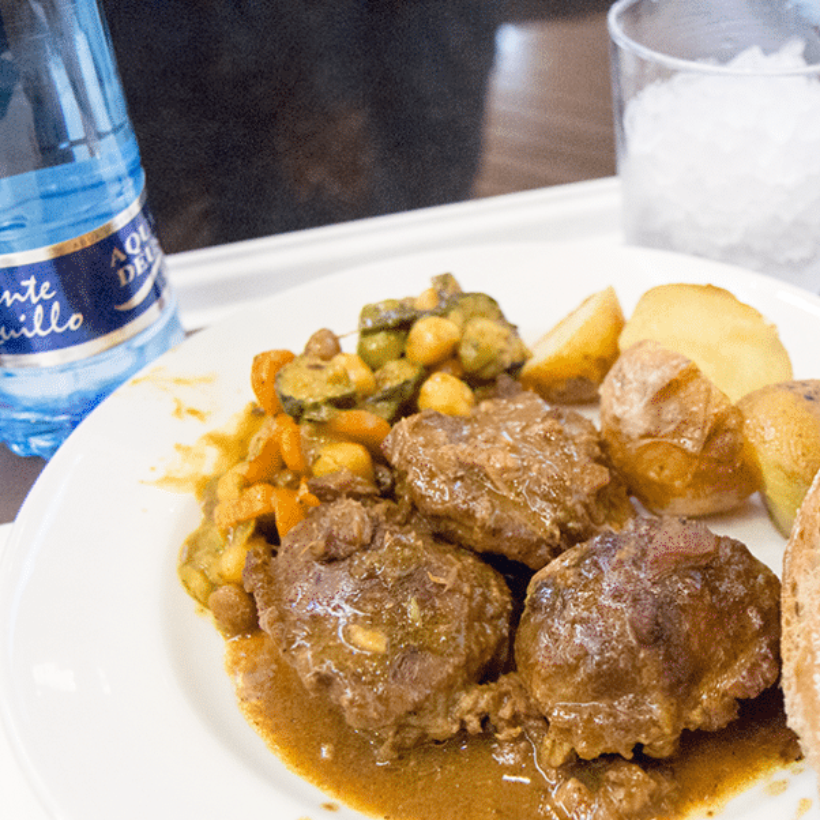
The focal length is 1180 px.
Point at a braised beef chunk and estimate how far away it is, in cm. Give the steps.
Position in the image: (384, 620)
Edge pixels: (282, 542), (508, 707)
Size in pixels = √((508 − 282)² + (707 − 542)²) = 280 px
Physical size ≈ 7.4 cm
Depth = focal length × physical size / size in pixels = 1180 × 7.4 / 280 = 31.2 cm
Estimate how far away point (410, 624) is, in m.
0.310
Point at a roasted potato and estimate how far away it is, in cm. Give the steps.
Position in the image: (674, 435)
Edge pixels: (619, 356), (729, 510)
Size in pixels = √((729 − 619)² + (510 − 356)²) = 189 px
Physical size ≈ 5.6 cm
Depth = focal length × physical size / size in pixels = 1180 × 5.6 / 189 = 35.0 cm
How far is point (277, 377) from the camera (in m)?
0.370
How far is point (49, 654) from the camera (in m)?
0.296
